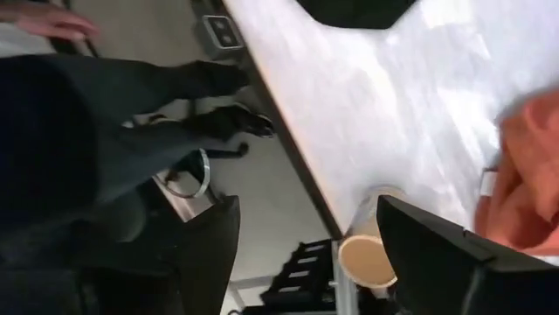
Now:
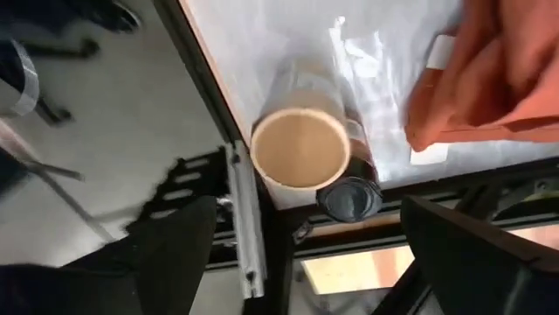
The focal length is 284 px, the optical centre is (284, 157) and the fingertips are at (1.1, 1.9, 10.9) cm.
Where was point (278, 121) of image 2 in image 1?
[354, 242]
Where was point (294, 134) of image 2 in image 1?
[366, 250]
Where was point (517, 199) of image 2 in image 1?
out of view
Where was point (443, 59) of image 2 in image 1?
[491, 188]
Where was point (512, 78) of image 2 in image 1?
[540, 213]
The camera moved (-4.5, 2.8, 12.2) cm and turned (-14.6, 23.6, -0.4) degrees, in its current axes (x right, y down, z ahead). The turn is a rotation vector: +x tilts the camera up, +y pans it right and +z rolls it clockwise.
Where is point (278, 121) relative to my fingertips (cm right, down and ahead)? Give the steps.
Match in image 1: (354, 242)
Lens distortion: small
Without the rotation = (354, 242) rotated by (14.6, -23.6, 0.4) degrees = (234, 166)
Parallax in y = 166 − 121 = 45 px
Pixels from centre = 166 − 157 = 9 px
Depth = (focal length × move down − pixels from centre × move ahead) / parallax = (284 × 2.8 − 9 × 12.2) / 45 = (795.2 − 109.8) / 45 = 685.4 / 45 = 15.2 cm
Right of the camera = (x − centre x) × depth / focal length = (278 − 284) × 15.2 / 284 = -0.3 cm
Down from the camera = (y − centre y) × depth / focal length = (121 − 157) × 15.2 / 284 = -1.9 cm
From the fingertips = (right, down, depth) − fingertips = (-0.3, -1.9, 15.2) − (1.1, 1.9, 10.9) = (-1.4, -3.8, 4.3) cm
Between the fingers? no
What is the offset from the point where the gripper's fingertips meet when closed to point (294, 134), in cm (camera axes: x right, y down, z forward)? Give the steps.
Match in image 1: (366, 250)
Lens distortion: small
Without the rotation = (366, 250) rotated by (14.6, -23.6, 0.4) degrees = (245, 172)
Parallax in x = 245 − 294 = -49 px
Pixels from centre = 245 − 284 = -39 px
Depth = (focal length × move right − pixels from centre × move ahead) / parallax = (284 × (-4.5) − (-39) × 12.2) / (-49) = (-1278 − (-475.8)) / (-49) = -802.2 / (-49) = 16.4 cm
Right of the camera = (x − centre x) × depth / focal length = (294 − 284) × 16.4 / 284 = 0.6 cm
Down from the camera = (y − centre y) × depth / focal length = (134 − 157) × 16.4 / 284 = -1.3 cm
From the fingertips = (right, down, depth) − fingertips = (0.6, -1.3, 16.4) − (1.1, 1.9, 10.9) = (-0.5, -3.2, 5.5) cm
Between the fingers? no
